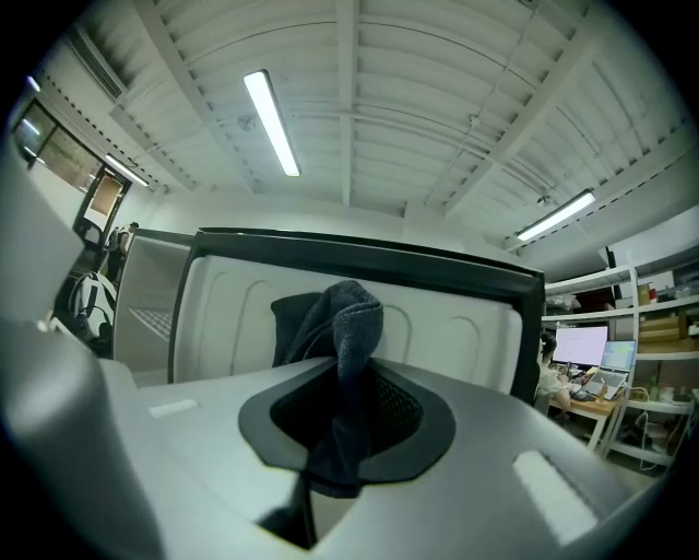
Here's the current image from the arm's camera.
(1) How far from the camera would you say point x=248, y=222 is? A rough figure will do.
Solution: about 243 centimeters
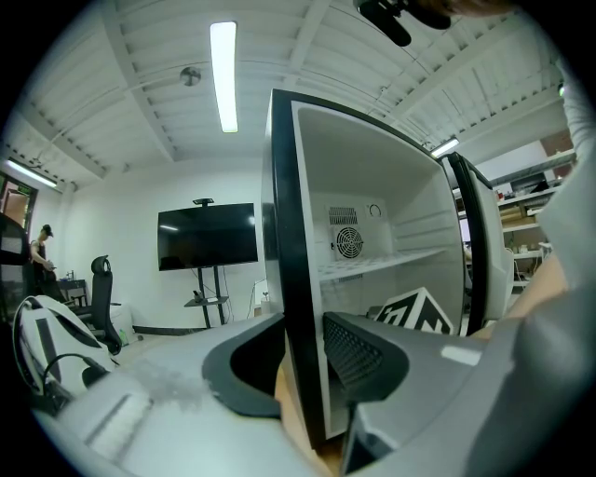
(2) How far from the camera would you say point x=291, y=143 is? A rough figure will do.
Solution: about 11 centimeters
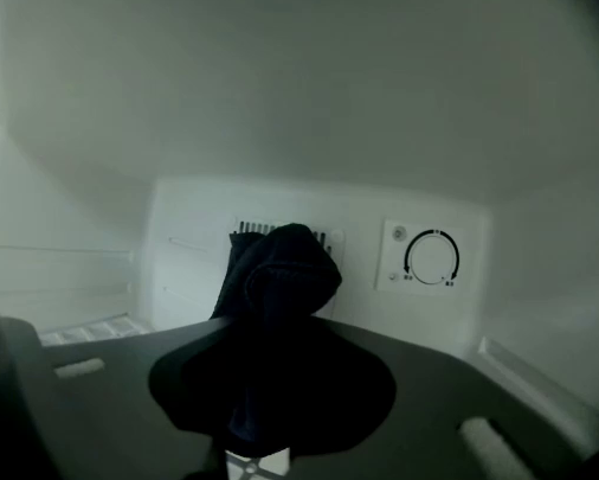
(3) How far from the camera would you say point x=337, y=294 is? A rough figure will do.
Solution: about 13 centimeters
